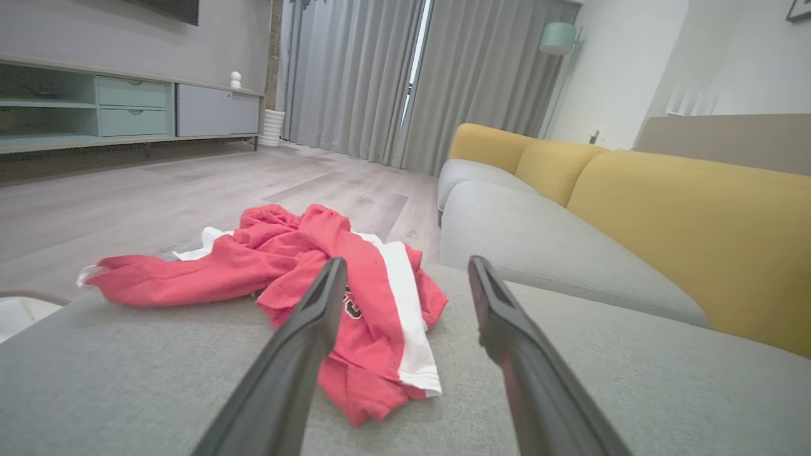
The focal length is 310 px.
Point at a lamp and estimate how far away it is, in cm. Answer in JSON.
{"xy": [557, 38], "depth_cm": 264.9}
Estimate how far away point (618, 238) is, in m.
1.13
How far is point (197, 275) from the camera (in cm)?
28.7
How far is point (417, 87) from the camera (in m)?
3.39
